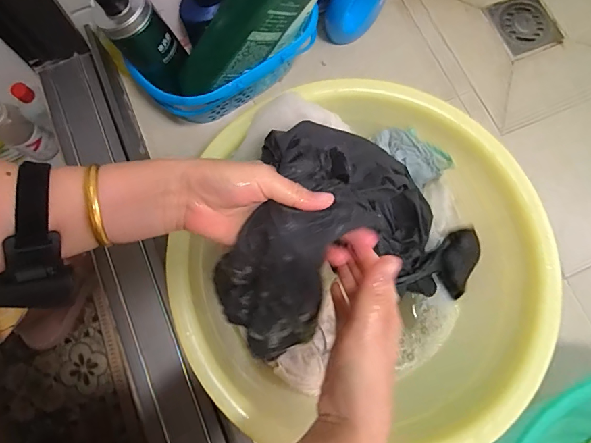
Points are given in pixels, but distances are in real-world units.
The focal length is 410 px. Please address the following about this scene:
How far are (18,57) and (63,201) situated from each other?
0.436 m

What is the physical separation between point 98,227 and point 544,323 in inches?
16.26

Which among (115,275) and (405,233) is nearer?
(405,233)

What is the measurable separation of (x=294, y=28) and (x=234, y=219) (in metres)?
0.300

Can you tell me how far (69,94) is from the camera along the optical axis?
61.0 centimetres

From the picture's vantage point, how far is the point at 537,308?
0.431 meters

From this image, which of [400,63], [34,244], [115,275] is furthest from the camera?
[400,63]

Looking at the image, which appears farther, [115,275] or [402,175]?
[115,275]

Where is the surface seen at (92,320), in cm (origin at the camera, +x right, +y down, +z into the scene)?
(-37.3, 17.9, 73.2)

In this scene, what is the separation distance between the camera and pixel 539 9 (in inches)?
27.52

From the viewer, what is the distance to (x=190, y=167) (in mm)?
306

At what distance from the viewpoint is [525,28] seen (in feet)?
2.272

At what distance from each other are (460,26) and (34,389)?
99.8 centimetres

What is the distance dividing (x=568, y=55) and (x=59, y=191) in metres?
0.781

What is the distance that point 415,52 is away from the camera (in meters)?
0.661

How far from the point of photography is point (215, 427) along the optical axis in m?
0.542

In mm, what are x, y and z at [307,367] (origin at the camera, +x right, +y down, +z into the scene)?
(11, 155, 463)

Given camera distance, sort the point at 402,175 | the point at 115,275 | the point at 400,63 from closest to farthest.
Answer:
the point at 402,175 < the point at 115,275 < the point at 400,63

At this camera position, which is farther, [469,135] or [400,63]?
[400,63]

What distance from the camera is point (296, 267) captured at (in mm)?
325

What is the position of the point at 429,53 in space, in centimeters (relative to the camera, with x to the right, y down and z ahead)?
(21.9, -27.9, 66.6)

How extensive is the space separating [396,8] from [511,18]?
0.198 meters

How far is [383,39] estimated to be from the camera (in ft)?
2.159
